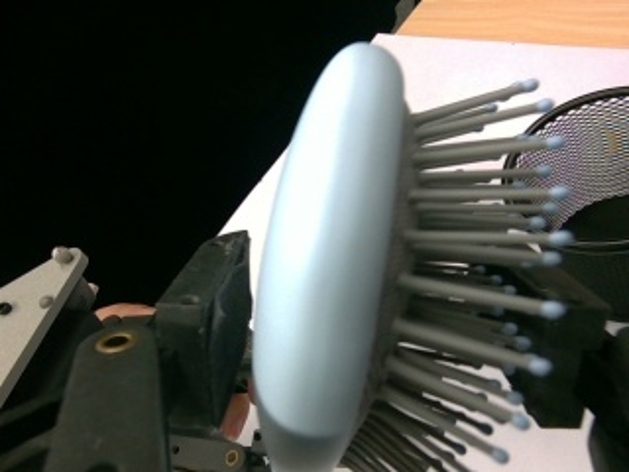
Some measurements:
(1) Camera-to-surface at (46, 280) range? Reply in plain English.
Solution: It's 0.149 meters away.
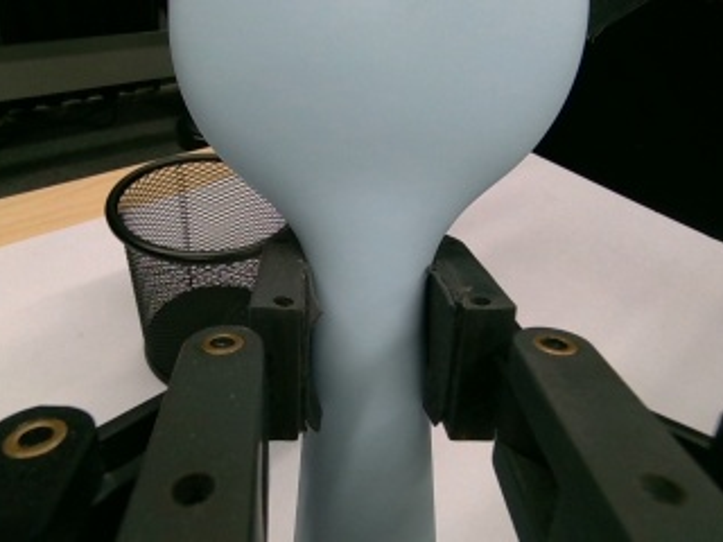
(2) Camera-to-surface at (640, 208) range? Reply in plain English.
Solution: It's 0.486 meters away.
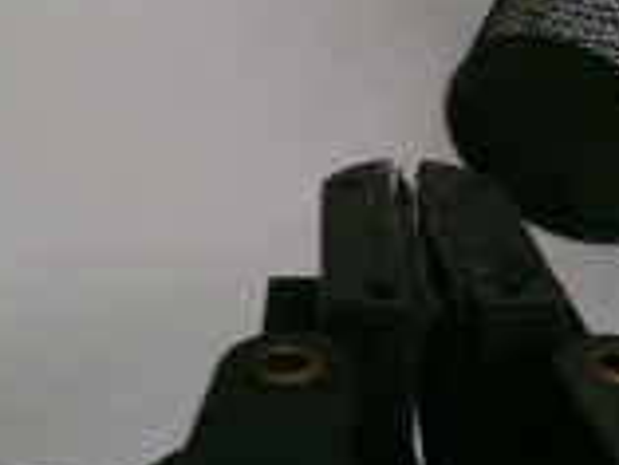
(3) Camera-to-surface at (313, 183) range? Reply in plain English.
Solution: It's 0.241 meters away.
